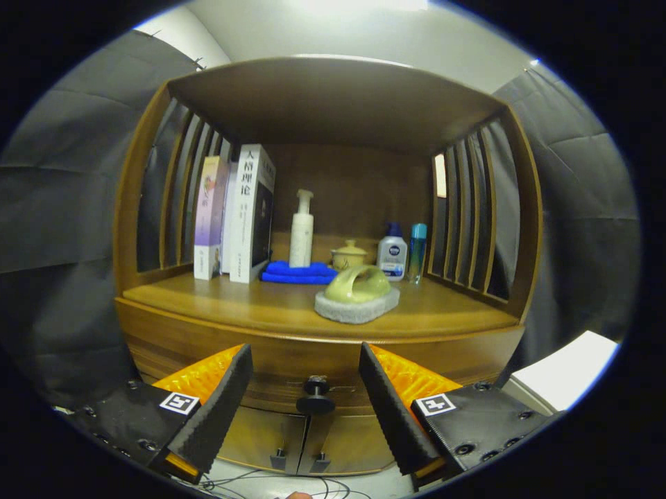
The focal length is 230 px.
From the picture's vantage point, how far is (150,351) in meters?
0.181

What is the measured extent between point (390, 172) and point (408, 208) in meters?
0.118

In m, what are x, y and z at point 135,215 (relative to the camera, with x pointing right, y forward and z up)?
(-0.257, 0.213, 0.056)

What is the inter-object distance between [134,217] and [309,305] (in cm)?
27.2

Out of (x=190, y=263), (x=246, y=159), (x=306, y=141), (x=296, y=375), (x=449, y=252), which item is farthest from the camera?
(x=306, y=141)

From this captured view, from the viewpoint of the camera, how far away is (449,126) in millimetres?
342

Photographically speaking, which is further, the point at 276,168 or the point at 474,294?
the point at 276,168

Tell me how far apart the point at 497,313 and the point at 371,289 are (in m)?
0.199

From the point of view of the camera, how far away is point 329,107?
1.118 ft

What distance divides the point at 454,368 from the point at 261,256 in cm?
39.5

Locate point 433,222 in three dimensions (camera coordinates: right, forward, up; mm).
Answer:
(255, 536, 79)

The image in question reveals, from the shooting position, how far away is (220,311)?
0.217 metres

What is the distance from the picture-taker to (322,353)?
19.0cm

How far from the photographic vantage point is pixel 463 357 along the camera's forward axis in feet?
0.656

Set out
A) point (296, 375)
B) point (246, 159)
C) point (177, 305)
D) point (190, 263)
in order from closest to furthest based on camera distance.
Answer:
point (296, 375), point (177, 305), point (246, 159), point (190, 263)

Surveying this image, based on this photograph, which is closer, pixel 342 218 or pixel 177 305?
pixel 177 305

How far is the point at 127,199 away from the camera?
189 mm

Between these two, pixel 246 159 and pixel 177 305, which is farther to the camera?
pixel 246 159

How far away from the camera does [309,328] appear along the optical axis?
20.6 centimetres

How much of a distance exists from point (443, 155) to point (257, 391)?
63.4 cm

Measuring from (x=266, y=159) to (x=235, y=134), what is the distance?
183mm

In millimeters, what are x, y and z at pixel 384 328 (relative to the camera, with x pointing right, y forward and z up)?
(54, 216, -92)

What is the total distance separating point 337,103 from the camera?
12.74 inches
